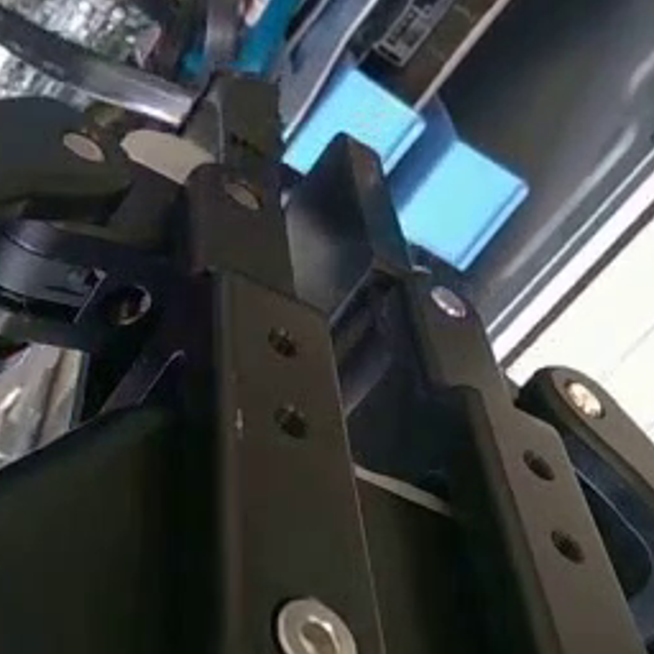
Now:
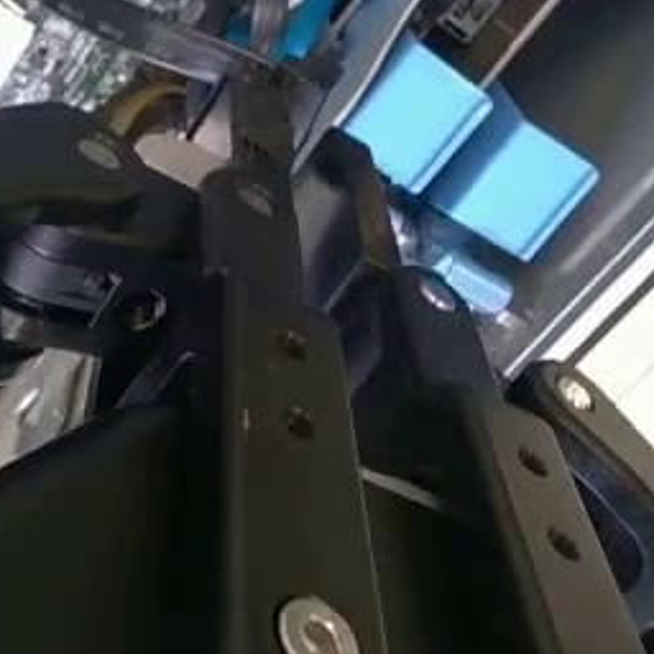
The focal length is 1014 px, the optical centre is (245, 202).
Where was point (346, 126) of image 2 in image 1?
[291, 143]
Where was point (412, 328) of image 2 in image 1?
on the gripper
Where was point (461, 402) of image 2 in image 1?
on the gripper
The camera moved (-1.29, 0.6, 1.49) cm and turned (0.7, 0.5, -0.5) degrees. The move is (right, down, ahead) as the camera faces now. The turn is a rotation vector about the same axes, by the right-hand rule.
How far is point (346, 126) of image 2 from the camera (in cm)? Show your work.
In image 1: (291, 143)
Lens distortion: small
Corrected for the turn = (291, 143) rotated by (-0.7, -0.5, 0.5) degrees = (283, 156)
Parallax in x = 283 − 346 = -63 px
Pixels from centre = 283 − 245 = 38 px
Depth = (focal length × move right − pixels from centre × move ahead) / parallax = (1014 × (-1.29) − 38 × 1.49) / (-63) = (-1308.06 − 56.62) / (-63) = -1364.68 / (-63) = 21.7 cm
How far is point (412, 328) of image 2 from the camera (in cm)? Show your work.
In image 1: it moves with the camera, so can't triangulate
Depth ≈ 11.4 cm
